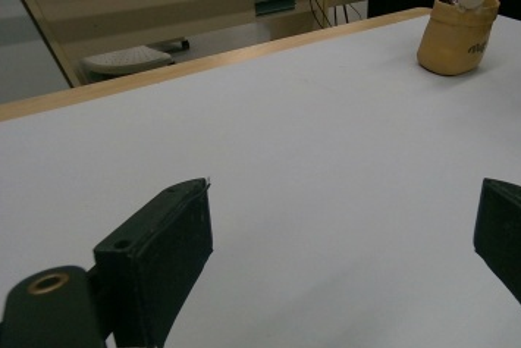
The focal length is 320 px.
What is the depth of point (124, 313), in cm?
6.4
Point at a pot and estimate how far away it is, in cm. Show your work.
Location: (455, 40)
Endpoints: (427, 24), (487, 43)
Size in the image = √((487 - 427)² + (43 - 24)²) = 63 px
Real size ≈ 7.6 cm
Distance = focal length · real size / size in the image = 320 · 7.6 / 63 = 38.6 cm
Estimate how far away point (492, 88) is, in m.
0.373
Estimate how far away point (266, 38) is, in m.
2.164
